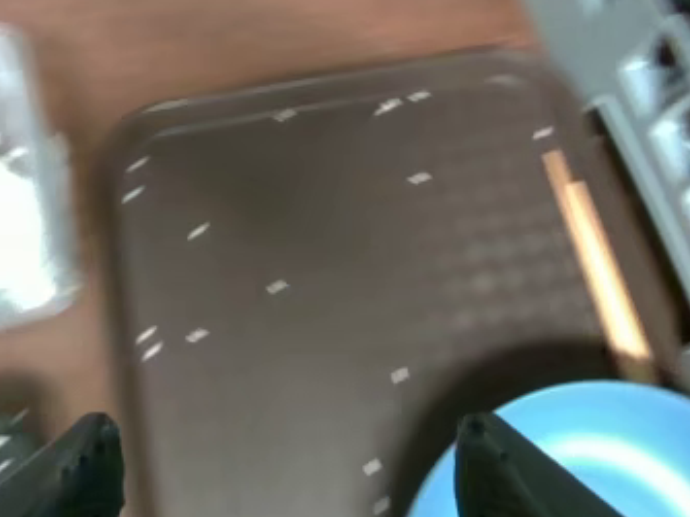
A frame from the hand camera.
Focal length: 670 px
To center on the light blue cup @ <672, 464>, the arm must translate right.
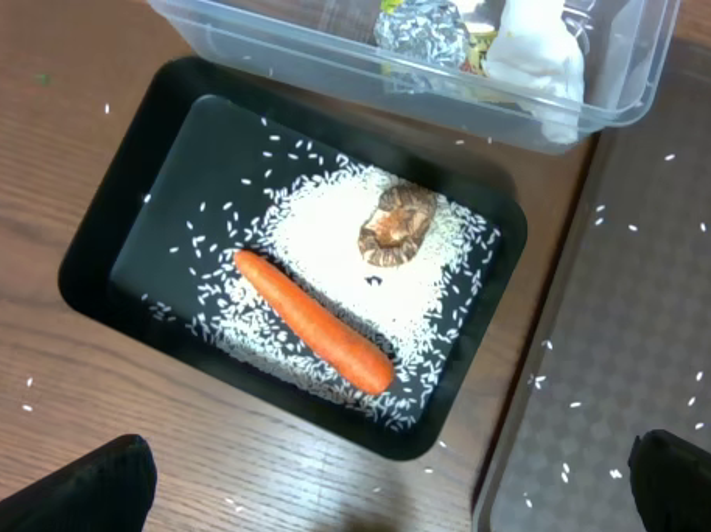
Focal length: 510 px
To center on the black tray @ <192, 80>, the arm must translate left.
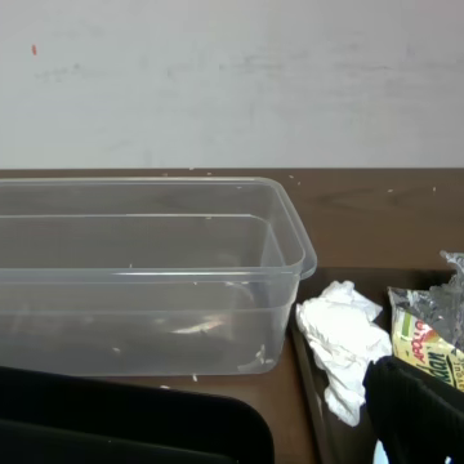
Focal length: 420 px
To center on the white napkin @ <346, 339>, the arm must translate right.
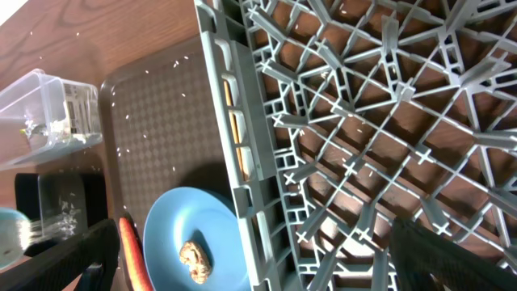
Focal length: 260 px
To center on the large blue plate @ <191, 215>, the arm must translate left.
